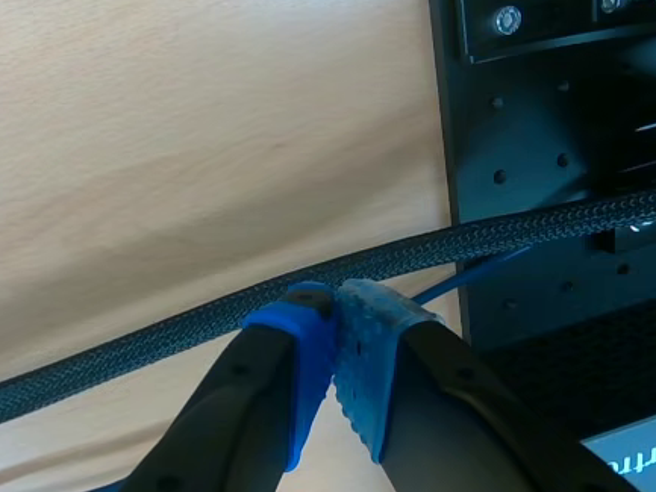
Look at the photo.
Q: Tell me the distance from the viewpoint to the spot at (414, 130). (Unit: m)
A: 0.247 m
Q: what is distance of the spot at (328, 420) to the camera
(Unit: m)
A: 0.277 m
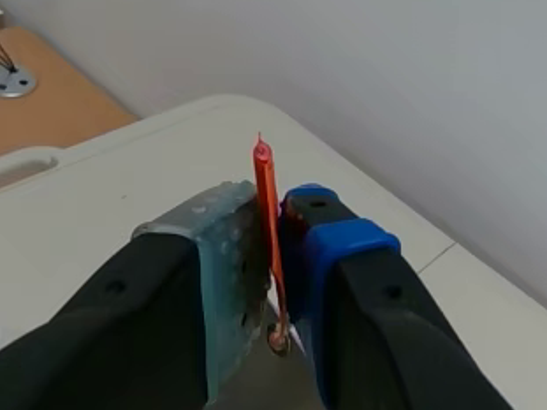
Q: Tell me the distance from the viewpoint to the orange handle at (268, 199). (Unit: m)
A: 0.125 m
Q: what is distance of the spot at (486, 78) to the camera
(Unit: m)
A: 0.605 m
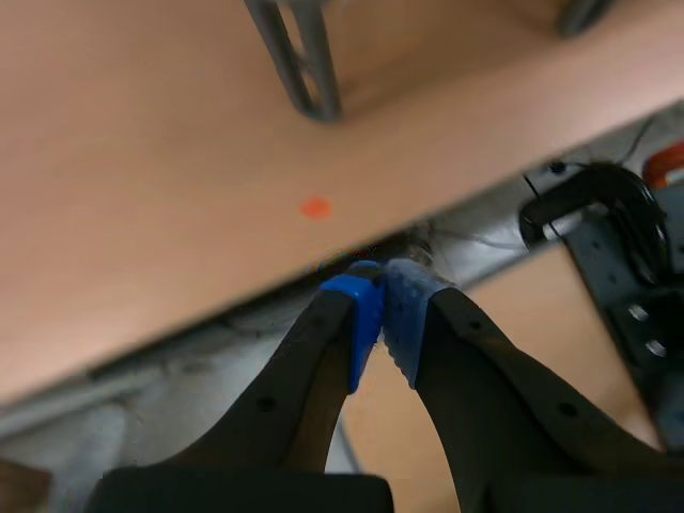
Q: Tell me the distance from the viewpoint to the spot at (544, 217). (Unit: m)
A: 0.452 m
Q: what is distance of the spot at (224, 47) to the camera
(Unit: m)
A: 0.415 m
